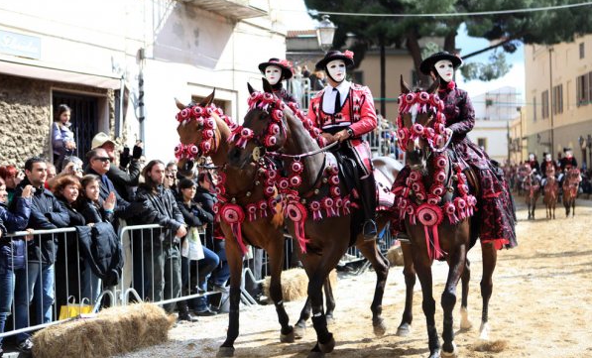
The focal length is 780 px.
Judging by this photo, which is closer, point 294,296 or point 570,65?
point 294,296

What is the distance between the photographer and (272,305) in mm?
10403

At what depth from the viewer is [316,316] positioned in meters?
7.06

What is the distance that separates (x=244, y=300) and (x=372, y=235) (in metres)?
3.19

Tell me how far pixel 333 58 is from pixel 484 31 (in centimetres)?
2267

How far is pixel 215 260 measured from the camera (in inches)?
387

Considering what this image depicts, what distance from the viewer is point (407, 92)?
674 centimetres

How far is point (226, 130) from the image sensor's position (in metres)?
7.93

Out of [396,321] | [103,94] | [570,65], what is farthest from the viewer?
[570,65]

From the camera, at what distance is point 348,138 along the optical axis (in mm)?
7570

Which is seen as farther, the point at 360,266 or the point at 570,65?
the point at 570,65

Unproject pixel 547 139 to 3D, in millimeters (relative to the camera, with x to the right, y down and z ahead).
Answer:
(18063, -2845, 56044)

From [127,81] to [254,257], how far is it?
17.4ft

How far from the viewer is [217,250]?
10282 mm

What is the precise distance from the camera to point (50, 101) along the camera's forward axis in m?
12.6

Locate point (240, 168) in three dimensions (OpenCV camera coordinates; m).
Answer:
(-0.48, -0.09, 6.81)

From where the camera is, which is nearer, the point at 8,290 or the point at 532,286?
the point at 8,290

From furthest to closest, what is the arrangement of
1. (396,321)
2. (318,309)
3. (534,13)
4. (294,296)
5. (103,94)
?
(534,13)
(103,94)
(294,296)
(396,321)
(318,309)

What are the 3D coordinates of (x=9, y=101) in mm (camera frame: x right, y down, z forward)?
(-4345, -1173, 11876)

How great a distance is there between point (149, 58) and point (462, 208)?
980cm

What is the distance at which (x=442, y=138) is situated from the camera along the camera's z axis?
21.7 ft

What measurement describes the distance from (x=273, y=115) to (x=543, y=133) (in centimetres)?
5354

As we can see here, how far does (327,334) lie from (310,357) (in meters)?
0.26
